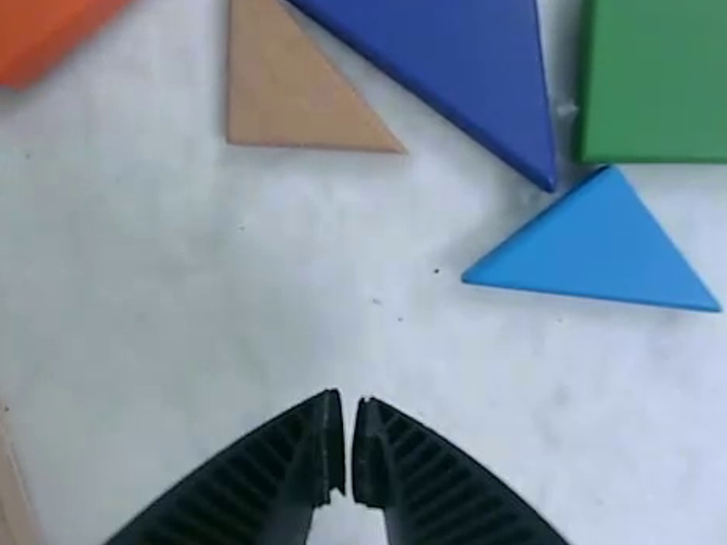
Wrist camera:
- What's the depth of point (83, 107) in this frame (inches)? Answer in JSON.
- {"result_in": 5.6}
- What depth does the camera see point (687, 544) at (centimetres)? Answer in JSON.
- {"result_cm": 14.6}
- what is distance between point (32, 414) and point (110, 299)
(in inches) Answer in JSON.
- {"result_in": 1.3}
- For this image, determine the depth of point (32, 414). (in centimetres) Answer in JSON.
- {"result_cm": 15.5}
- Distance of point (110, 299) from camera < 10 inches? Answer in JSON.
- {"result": true}
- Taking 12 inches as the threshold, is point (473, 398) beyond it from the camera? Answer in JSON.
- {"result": false}
